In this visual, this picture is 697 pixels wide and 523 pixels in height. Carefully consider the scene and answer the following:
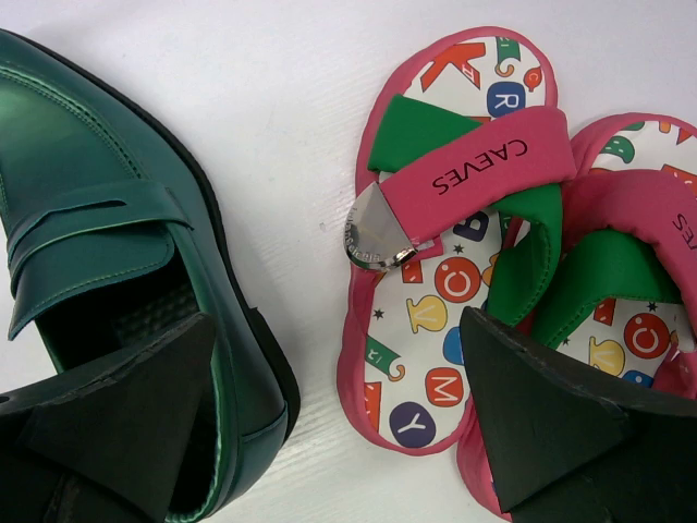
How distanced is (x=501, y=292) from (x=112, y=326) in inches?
8.36

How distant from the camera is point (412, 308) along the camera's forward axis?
240mm

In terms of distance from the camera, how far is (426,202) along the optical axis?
20.2 cm

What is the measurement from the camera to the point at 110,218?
0.200m

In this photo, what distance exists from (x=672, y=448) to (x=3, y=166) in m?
0.293

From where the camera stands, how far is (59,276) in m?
0.182

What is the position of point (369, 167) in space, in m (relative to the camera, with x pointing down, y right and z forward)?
(-0.053, 0.011, 0.237)

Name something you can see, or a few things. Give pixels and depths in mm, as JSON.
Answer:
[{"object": "pink flip-flops", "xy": [457, 218], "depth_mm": 196}]

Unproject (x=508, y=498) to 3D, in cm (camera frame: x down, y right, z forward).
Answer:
(5.8, 3.9, 10.7)

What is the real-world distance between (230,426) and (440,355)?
0.382 ft

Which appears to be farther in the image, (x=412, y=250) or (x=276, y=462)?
(x=276, y=462)

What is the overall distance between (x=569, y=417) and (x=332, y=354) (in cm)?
20.7

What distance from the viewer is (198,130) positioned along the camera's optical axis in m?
0.275

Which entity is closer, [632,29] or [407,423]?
[407,423]

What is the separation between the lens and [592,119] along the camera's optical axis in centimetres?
27.4

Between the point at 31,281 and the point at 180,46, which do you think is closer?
the point at 31,281

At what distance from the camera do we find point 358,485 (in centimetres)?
27.5

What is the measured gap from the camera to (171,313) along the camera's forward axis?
24.1cm
